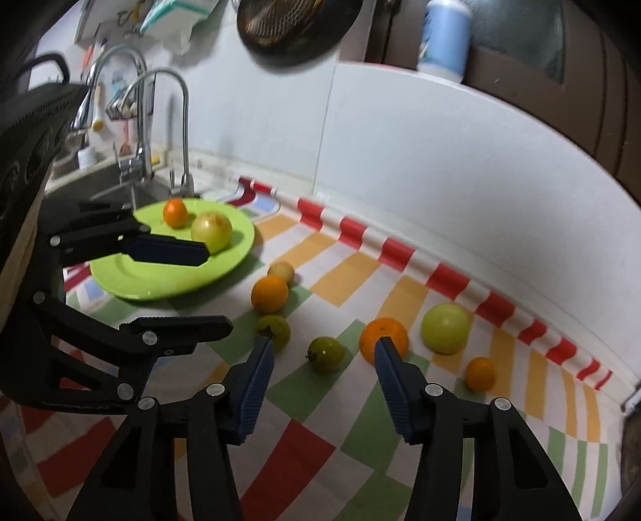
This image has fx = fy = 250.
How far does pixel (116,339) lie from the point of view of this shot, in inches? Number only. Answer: 2.9
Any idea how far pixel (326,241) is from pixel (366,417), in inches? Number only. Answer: 9.2
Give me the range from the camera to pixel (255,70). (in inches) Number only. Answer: 11.5
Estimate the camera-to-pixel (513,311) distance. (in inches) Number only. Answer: 9.2
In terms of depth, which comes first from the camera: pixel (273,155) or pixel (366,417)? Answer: pixel (366,417)
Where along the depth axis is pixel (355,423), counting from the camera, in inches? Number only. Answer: 6.1
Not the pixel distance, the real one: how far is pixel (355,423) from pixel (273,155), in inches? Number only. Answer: 15.1
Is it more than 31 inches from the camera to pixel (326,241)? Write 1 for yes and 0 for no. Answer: 0
